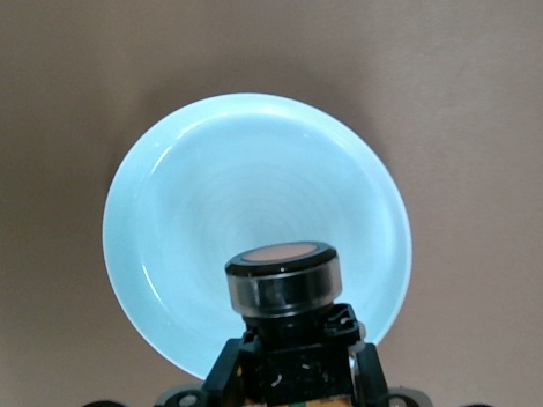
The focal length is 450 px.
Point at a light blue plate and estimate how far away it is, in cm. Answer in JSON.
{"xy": [237, 174], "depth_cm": 26.9}
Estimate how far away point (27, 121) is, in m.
0.27
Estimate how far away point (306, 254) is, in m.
0.15
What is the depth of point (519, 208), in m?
0.27
